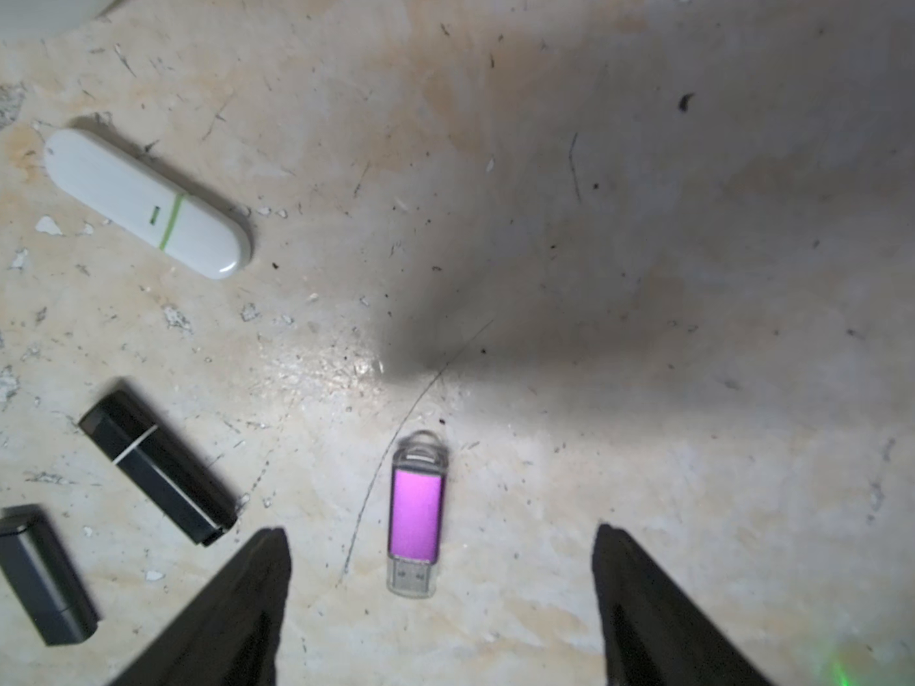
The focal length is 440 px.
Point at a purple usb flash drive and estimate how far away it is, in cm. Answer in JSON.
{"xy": [419, 464], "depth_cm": 13.4}
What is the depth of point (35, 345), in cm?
14.2
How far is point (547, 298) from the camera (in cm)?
12.1
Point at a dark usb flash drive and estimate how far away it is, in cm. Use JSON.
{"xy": [24, 545], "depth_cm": 15.8}
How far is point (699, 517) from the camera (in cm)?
13.4
